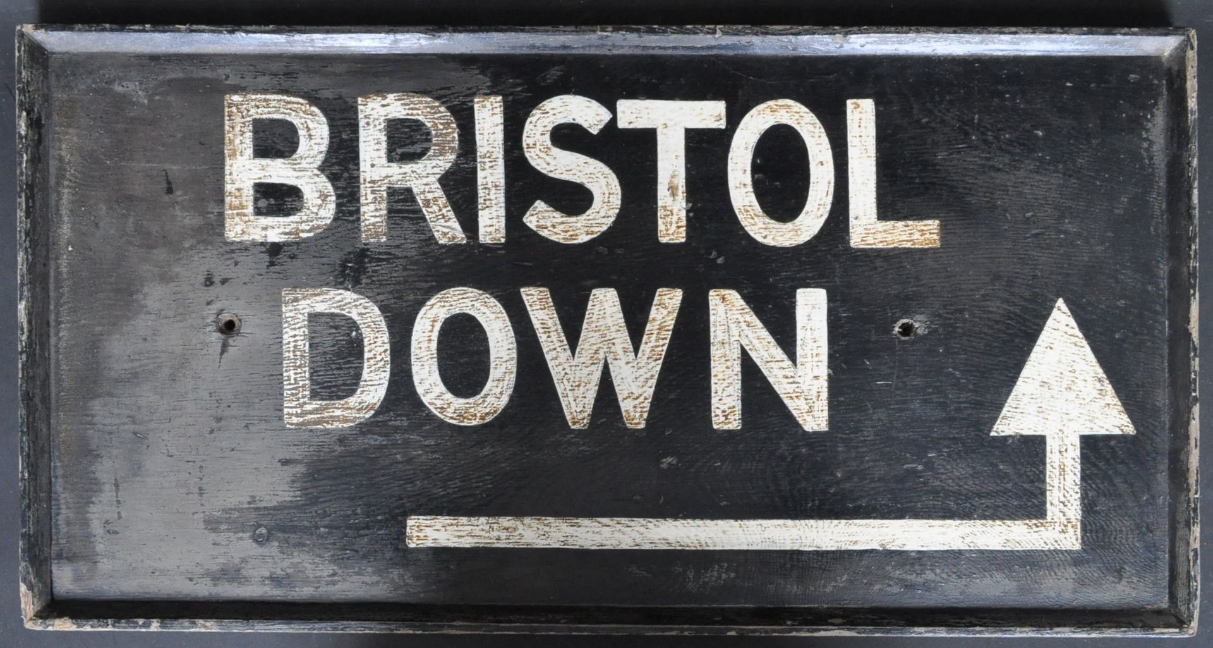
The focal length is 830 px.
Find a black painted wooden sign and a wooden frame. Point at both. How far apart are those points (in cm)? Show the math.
Black painted wooden sign: at (613, 334), depth ≈ 43.3 cm
Wooden frame: at (586, 621), depth ≈ 43.1 cm
Difference across the image ≈ 15.0 cm
Depth difference = 43.3 - 43.1 = 0.2 cm
Distance = √(difference across the image² + depth difference²) = √(15.0² + 0.2²) = 15.0 cm
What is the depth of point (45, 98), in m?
0.431
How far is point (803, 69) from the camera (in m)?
0.436
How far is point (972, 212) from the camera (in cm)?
43.3
